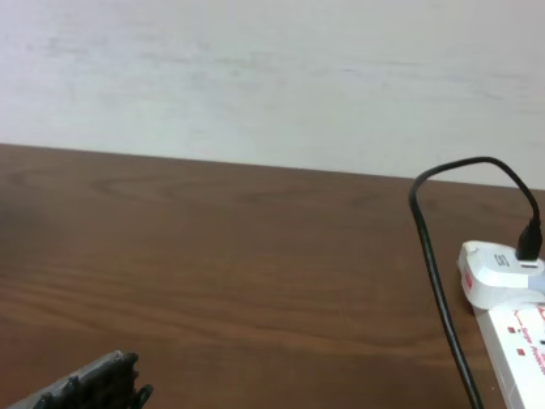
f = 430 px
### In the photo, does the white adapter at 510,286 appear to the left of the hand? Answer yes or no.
No

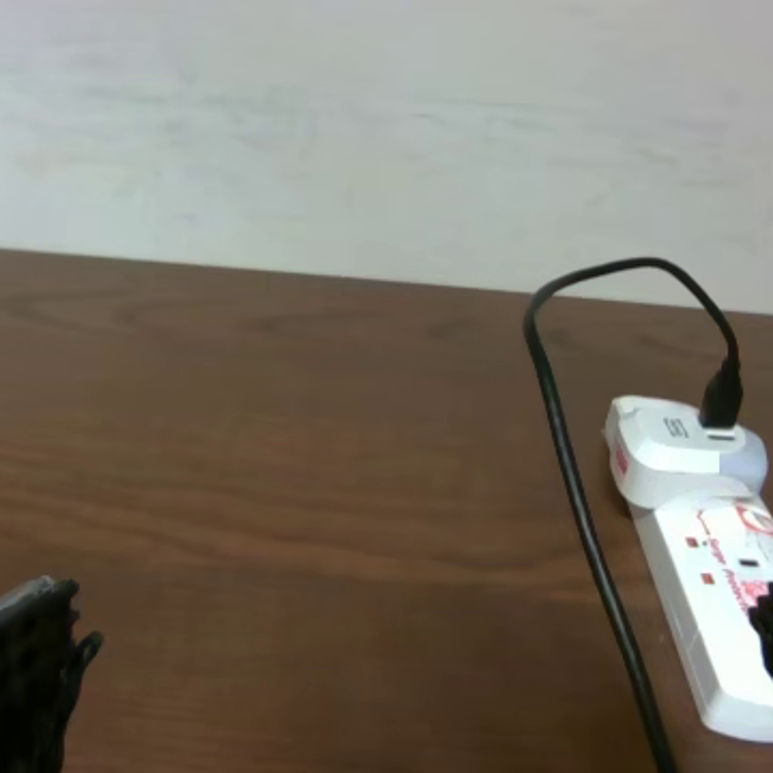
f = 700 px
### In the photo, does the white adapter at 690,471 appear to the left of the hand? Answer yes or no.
No

